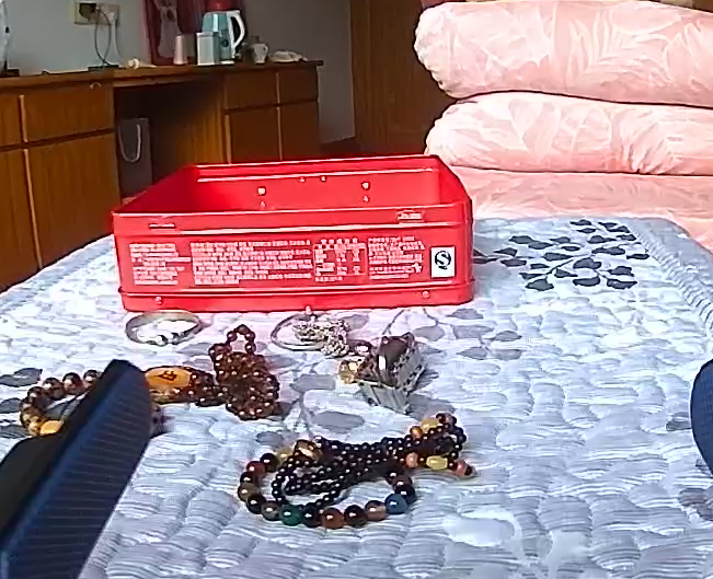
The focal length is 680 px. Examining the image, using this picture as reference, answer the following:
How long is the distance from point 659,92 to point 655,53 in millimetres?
71

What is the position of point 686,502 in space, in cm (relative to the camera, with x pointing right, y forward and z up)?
(11.8, 21.9, -8.4)

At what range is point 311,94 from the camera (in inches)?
125.65

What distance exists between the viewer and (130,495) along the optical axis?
0.251 m

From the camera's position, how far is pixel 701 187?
3.273 feet

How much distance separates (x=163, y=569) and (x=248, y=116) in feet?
8.768

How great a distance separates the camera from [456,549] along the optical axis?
0.705 ft

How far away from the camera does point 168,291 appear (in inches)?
17.59

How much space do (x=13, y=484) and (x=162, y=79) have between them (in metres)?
2.293

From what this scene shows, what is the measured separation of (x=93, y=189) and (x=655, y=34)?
1663 mm

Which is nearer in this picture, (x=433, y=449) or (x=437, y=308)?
(x=433, y=449)

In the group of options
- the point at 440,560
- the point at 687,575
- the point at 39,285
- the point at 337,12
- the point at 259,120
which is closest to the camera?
the point at 687,575

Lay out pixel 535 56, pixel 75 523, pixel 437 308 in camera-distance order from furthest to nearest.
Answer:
pixel 535 56 > pixel 437 308 > pixel 75 523

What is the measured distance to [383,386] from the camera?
1.034ft

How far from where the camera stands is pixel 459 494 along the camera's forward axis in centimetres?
24.7

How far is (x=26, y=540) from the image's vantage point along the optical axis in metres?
0.073

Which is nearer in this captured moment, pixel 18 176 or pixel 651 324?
pixel 651 324

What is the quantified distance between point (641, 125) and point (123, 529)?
108.1 centimetres

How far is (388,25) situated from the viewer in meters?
4.208

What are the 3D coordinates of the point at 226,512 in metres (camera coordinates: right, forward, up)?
(-0.050, 0.242, -0.085)

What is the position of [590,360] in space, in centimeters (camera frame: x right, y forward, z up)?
(12.4, 34.7, -4.1)

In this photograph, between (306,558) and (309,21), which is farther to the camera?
(309,21)

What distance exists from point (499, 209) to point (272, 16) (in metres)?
3.015
